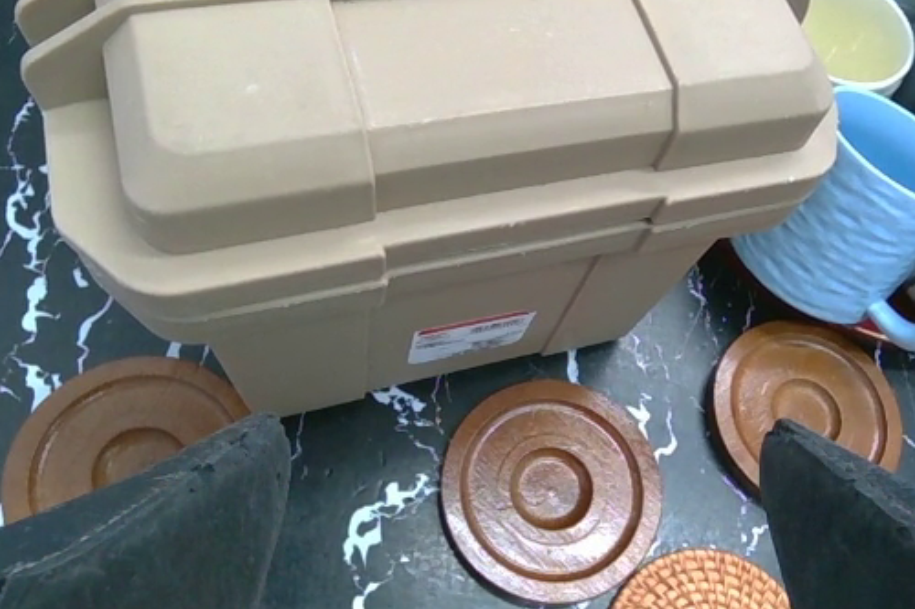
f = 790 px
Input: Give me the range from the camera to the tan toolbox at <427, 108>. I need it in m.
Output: 0.207 metres, roughly.
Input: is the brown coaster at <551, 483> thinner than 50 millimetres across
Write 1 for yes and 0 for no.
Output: 0
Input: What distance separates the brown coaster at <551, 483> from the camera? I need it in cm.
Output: The brown coaster at <551, 483> sits about 39.1 centimetres away.
